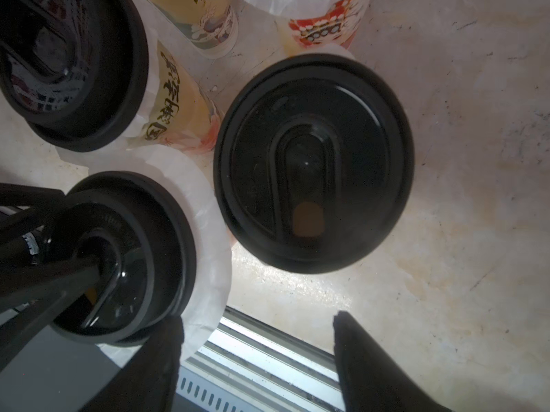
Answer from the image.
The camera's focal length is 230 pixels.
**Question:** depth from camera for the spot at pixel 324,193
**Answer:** Looks like 97 millimetres.

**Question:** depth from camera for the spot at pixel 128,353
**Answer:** Looks like 125 millimetres.

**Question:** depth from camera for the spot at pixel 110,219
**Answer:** Looks like 108 millimetres.

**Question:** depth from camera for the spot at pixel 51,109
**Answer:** Looks like 109 millimetres.

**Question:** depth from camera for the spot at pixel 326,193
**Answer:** Looks like 97 millimetres.

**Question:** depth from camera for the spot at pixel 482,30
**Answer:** Looks like 247 millimetres.

